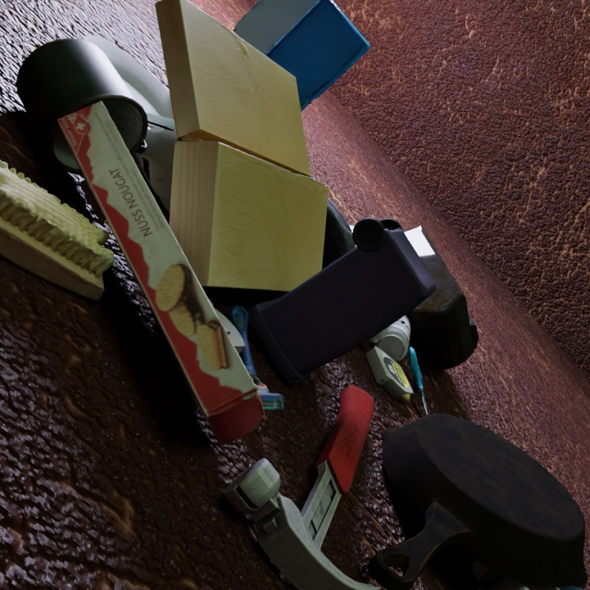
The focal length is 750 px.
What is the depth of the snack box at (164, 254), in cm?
55.4
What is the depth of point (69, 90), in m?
0.603
